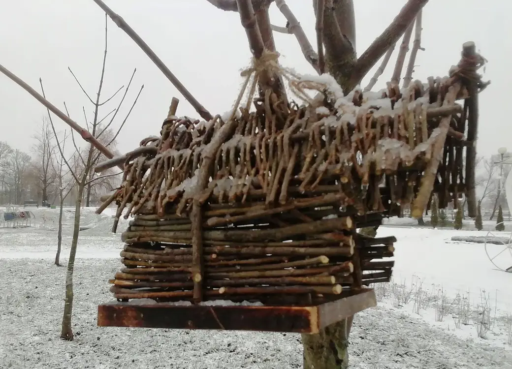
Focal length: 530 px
Input: Report the point-to-point distance between the bare tree seen at (85,174) and the tree trunk seen at (71,267).
[a] 3.0 feet
[b] 1.6 feet
[c] 5.4 feet
[d] 0.9 feet
Output: [a] 3.0 feet
Input: What's the camera depth reading for the bare tree seen at (85,174)?
[a] 15.0 feet
[b] 104.2 feet
[c] 54.6 feet
[d] 28.6 feet
Output: [a] 15.0 feet
Input: I'd like the distance from the camera to the tree trunk seen at (71,267).
[a] 15.8 feet
[b] 33.9 feet
[c] 155.6 feet
[d] 72.6 feet
Output: [a] 15.8 feet
